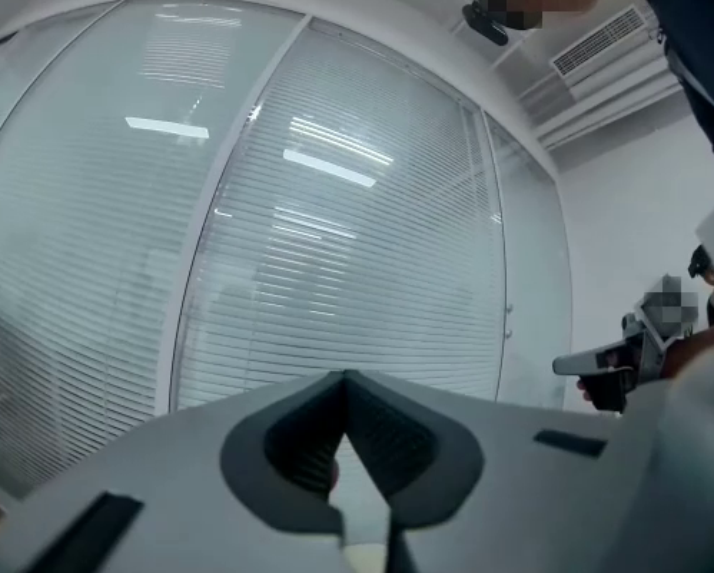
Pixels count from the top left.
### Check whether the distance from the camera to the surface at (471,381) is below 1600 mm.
Yep

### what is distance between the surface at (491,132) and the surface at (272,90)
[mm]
Somewhere around 1074 mm.

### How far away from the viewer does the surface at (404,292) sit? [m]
Roughly 0.565 m.

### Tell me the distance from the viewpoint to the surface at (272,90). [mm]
It's roughly 418 mm from the lens.

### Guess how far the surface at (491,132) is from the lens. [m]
Depth: 0.875 m.

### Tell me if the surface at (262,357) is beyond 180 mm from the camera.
Yep

